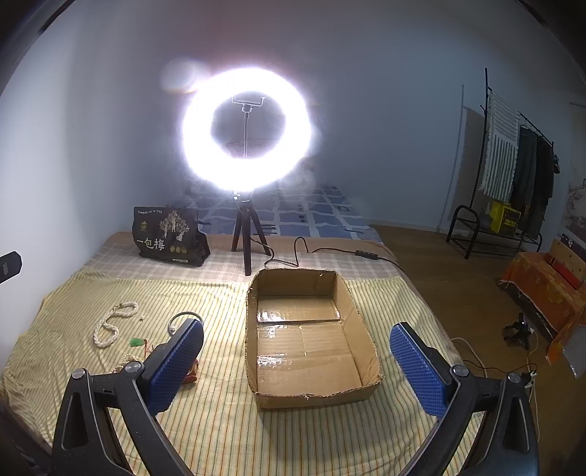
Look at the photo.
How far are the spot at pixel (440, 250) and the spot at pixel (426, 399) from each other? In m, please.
Approximately 1.906 meters.
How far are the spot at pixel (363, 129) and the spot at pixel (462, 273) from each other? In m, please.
Approximately 1.331 meters.
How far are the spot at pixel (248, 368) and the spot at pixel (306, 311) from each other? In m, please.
Approximately 0.194 meters.
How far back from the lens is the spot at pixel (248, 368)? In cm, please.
Approximately 25.6 centimeters.
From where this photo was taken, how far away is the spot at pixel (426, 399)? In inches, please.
Approximately 2.5 inches.
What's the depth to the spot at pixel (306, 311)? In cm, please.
Approximately 42.8 centimeters.
